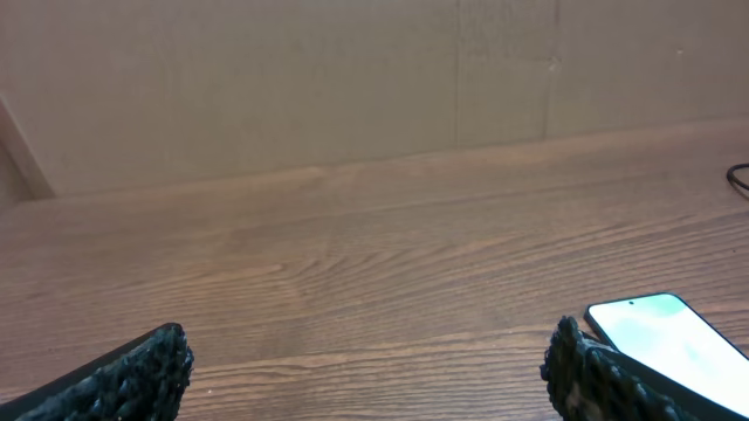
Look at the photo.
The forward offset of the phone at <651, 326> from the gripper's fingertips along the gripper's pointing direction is 0.141 m.
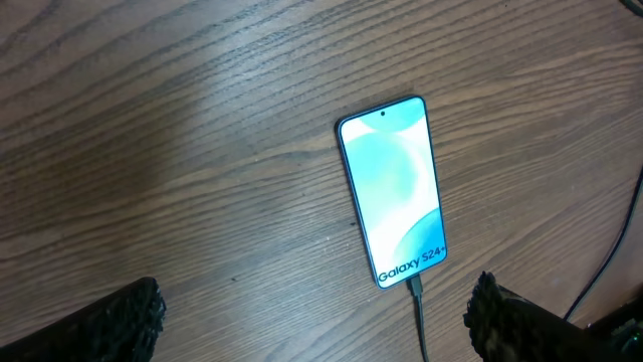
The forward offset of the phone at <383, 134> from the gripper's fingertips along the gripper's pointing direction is 0.169 m.
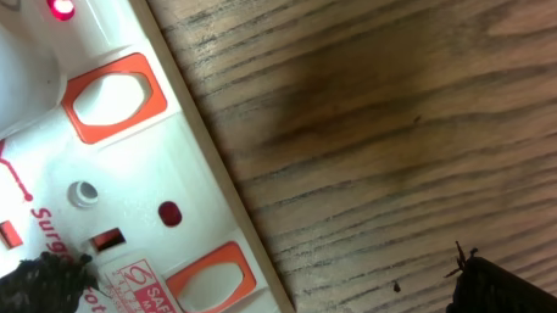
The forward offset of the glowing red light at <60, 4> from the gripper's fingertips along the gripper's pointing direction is 0.019 m.
